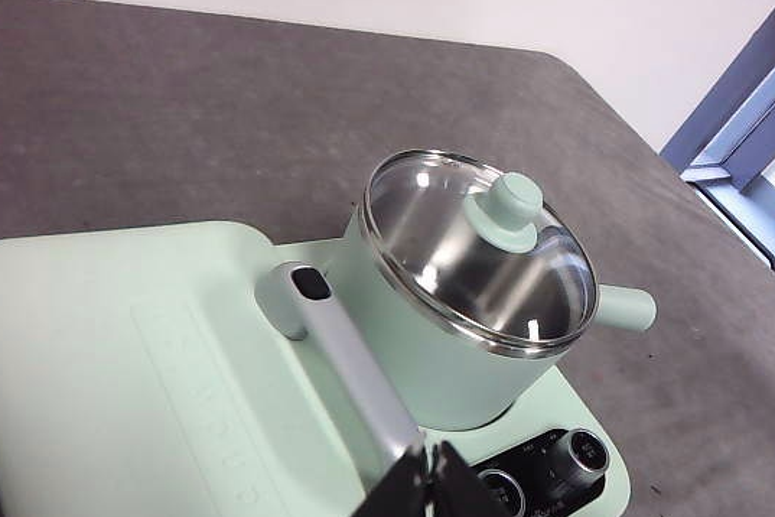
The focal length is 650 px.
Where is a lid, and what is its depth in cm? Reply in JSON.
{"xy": [465, 237], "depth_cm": 37.5}
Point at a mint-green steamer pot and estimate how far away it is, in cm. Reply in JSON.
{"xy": [439, 306], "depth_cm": 33.5}
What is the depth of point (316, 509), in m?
0.296
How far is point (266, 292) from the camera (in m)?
0.348
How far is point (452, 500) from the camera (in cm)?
9.6
